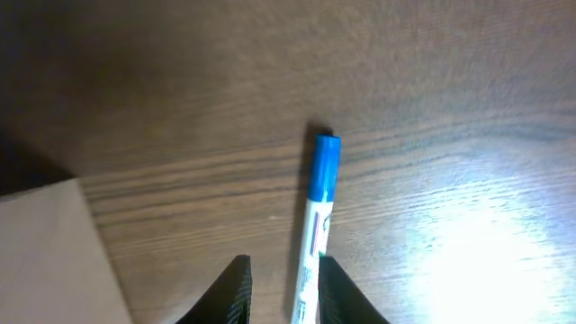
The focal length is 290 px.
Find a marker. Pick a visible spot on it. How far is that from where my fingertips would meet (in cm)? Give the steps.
Where the fingertips would meet: pixel (284, 268), depth ≈ 9.5 cm
Marker: pixel (327, 152), depth ≈ 16.8 cm
Ahead = object depth − fingertip depth = 16.8 − 9.5 = 7.3 cm
Right of the fingertips ≈ 2.4 cm
Down from the fingertips ≈ -4.0 cm
Straight-line distance = √(ahead² + right² + down²) = √(7.3² + 2.4² + (-4.0)²) = 8.7 cm
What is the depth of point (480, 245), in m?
0.183
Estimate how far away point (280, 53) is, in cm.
16.9
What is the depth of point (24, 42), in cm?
17.9
